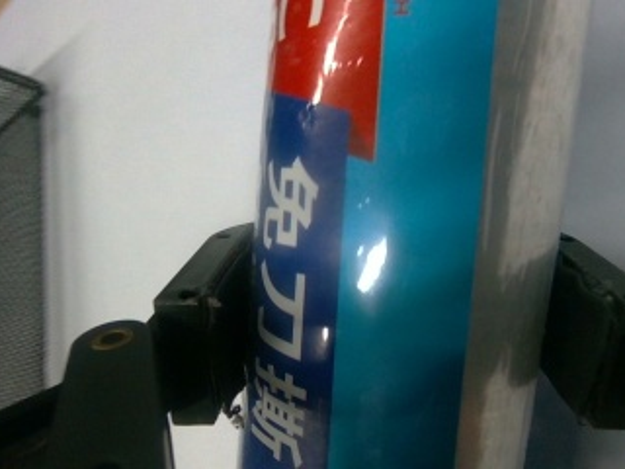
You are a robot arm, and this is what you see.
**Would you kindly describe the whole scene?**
A black two-jawed gripper is holding a shiny, plastic-wrapped roll with a teal, dark blue and red label bearing white Chinese characters. Behind it is a pale, plain surface, and part of a dark mesh container shows at the left edge. The image is slightly blurry, with bright reflections on the wrapping.

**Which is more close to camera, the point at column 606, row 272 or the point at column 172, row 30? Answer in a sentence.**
Between the point at column 606, row 272 and the point at column 172, row 30, the one closer to the camera is the point at column 606, row 272.

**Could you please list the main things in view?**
Wrapped roll, black gripper jaws, dark mesh container

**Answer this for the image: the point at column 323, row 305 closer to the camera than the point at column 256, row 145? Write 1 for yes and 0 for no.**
1

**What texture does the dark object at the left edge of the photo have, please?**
A fine mesh

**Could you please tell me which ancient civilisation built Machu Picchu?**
The Inca

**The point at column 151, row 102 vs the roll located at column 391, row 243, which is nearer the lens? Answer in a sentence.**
Of the point at column 151, row 102 and the roll located at column 391, row 243, the lower depth value goes to the roll located at column 391, row 243.

